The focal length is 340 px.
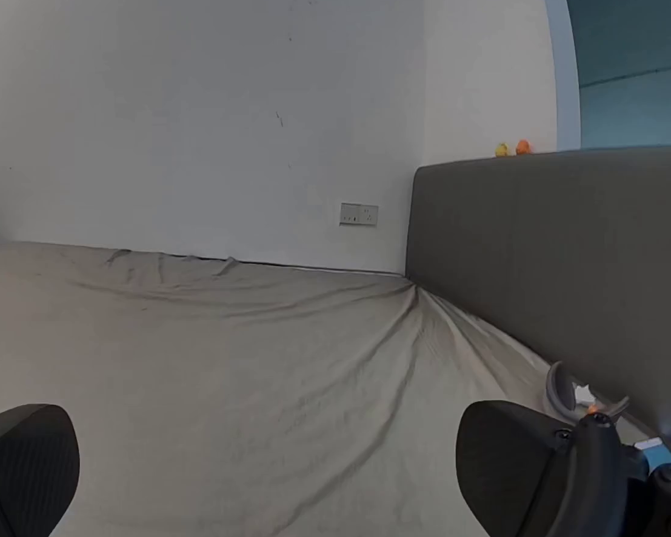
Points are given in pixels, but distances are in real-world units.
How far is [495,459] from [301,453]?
0.399 meters

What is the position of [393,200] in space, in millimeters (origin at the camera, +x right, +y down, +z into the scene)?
(270, -302, 1547)

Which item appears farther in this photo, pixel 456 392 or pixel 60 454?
pixel 456 392

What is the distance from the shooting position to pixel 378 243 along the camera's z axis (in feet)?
5.181

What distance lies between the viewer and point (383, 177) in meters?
1.516

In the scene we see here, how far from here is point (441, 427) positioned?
497 millimetres

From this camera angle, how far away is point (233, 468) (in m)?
0.365

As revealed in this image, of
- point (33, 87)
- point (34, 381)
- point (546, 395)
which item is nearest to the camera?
point (34, 381)

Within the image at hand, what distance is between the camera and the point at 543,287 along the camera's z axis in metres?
0.757

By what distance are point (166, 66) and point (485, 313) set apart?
156.5 centimetres

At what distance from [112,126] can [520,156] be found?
1569 millimetres

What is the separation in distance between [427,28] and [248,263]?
1.406 m

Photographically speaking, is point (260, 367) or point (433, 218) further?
point (433, 218)

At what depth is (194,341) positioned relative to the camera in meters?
0.668

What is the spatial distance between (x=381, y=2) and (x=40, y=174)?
1855mm

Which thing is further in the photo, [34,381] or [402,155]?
[402,155]

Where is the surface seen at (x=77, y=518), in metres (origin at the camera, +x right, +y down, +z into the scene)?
(-0.241, 0.265, 0.220)

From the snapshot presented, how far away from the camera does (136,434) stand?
1.225 feet

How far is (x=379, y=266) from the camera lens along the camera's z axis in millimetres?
1603

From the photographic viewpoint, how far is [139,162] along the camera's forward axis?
4.184 ft

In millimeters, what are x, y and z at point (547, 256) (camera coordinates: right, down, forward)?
(517, -20, 750)

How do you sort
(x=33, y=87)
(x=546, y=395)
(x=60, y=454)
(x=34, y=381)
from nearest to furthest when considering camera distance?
(x=60, y=454)
(x=34, y=381)
(x=546, y=395)
(x=33, y=87)

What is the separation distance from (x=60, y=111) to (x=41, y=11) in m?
0.637
